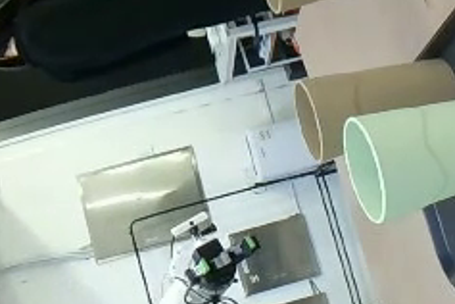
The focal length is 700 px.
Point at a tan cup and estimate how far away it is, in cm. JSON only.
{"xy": [329, 101], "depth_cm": 65.4}
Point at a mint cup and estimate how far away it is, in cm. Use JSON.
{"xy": [413, 158], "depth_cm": 51.0}
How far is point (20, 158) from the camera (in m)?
4.35
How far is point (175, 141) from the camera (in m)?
4.48
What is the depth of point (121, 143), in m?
4.45
